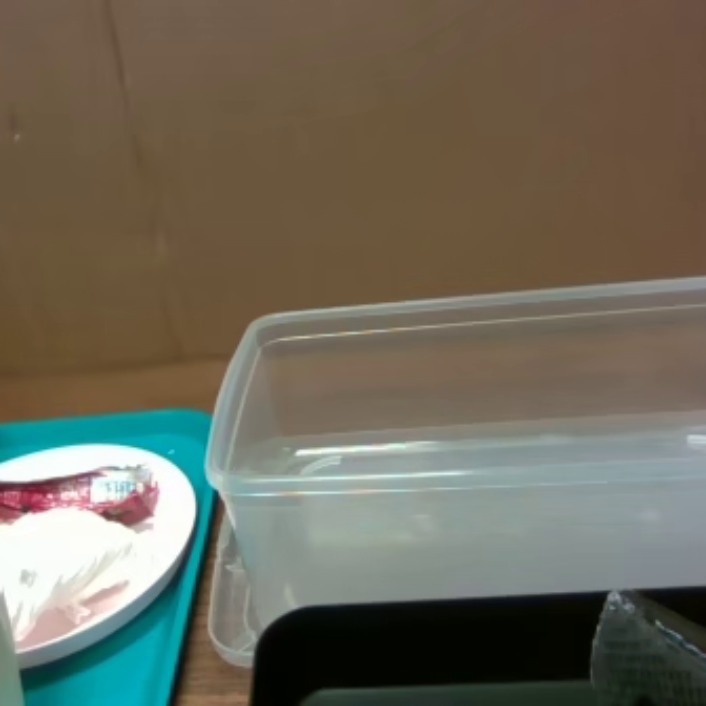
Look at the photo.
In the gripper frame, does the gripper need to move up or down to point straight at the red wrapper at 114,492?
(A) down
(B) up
(A) down
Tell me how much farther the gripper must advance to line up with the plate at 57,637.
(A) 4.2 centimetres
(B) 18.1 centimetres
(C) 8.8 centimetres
(B) 18.1 centimetres
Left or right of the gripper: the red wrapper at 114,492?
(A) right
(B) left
(B) left
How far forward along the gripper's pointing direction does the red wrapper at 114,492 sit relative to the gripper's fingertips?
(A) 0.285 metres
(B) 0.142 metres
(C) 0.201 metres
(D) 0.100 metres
(A) 0.285 metres
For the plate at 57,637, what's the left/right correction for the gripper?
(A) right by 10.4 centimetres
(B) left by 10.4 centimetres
(B) left by 10.4 centimetres
